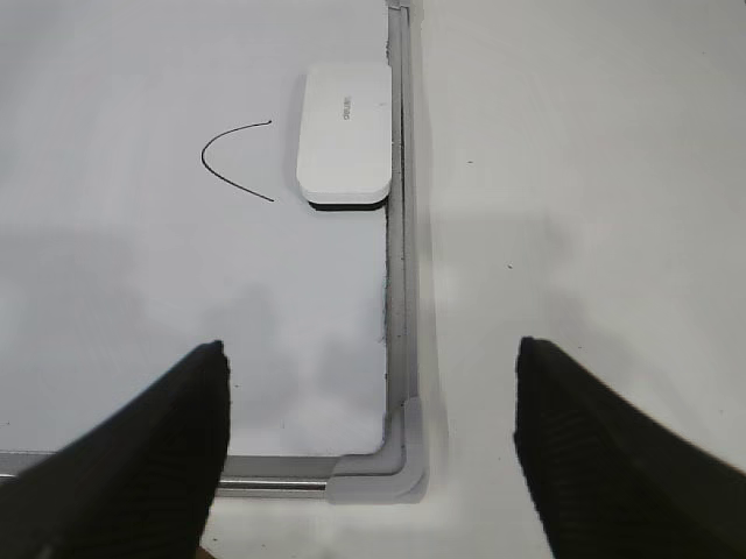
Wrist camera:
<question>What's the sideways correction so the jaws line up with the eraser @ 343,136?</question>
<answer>Left 1.3 cm.</answer>
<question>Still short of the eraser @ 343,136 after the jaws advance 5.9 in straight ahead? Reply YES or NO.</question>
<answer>YES.</answer>
